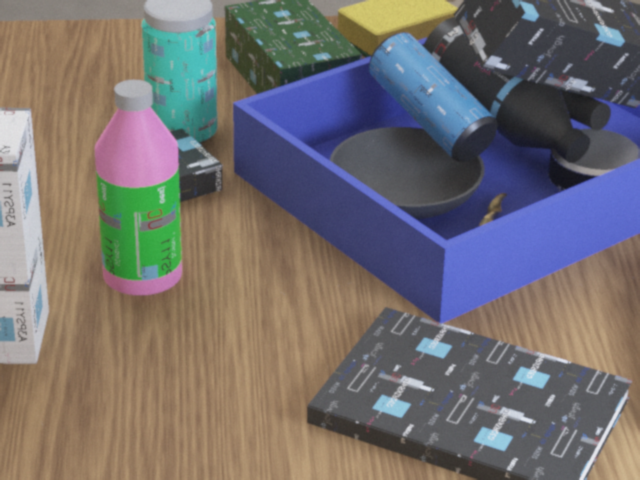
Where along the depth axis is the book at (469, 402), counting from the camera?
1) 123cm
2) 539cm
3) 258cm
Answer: 1
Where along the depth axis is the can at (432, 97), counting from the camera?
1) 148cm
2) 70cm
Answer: 1
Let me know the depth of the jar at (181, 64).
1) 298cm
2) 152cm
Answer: 2
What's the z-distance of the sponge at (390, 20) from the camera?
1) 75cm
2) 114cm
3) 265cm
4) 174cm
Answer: 4
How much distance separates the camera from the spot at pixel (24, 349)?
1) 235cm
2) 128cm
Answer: 2
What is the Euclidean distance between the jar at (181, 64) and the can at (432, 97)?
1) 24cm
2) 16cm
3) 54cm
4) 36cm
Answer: 1
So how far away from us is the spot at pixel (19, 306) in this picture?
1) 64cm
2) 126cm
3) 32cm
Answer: 2
